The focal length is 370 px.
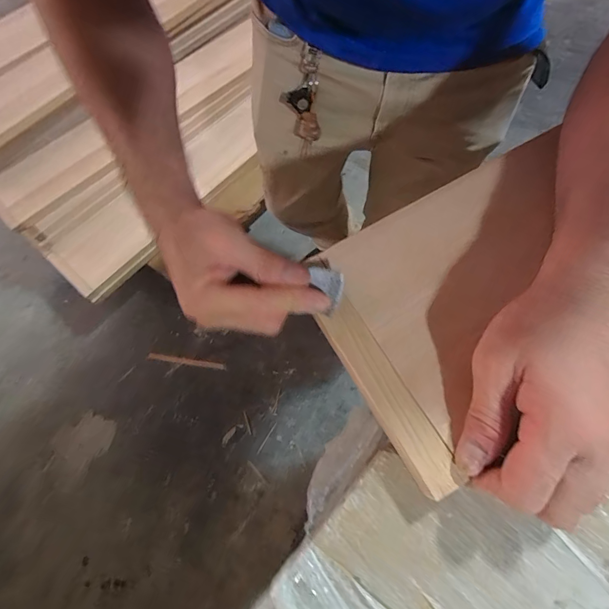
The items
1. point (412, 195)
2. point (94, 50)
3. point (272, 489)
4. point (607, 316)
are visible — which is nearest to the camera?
point (607, 316)

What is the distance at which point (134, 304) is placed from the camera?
1.142 m

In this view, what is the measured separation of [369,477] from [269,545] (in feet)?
2.643

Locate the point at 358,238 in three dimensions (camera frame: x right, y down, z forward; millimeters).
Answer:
(42, -51, 278)

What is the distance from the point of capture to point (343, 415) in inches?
39.05

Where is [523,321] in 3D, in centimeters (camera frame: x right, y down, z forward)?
(12.6, 0.9, 20.7)

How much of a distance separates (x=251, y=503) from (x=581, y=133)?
0.989 m

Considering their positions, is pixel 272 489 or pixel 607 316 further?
pixel 272 489

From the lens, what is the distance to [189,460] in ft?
3.289

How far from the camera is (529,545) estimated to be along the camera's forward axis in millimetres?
228

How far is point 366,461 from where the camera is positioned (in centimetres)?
25.6

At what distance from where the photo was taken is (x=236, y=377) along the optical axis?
1.052m

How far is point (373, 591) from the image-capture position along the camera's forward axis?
8.90 inches

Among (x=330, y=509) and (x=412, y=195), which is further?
(x=412, y=195)

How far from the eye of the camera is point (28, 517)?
97.8 centimetres

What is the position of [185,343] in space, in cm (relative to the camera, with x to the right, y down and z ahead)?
(-35.0, 11.4, 109.6)

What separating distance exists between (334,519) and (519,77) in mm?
526

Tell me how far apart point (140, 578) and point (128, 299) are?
0.721 meters

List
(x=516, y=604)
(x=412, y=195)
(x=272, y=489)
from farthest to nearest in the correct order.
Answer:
(x=272, y=489), (x=412, y=195), (x=516, y=604)

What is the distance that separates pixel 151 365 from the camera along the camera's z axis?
1085 mm

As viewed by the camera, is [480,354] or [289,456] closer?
[480,354]

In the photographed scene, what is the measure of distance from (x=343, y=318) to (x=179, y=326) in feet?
3.064

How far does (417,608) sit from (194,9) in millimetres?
1461
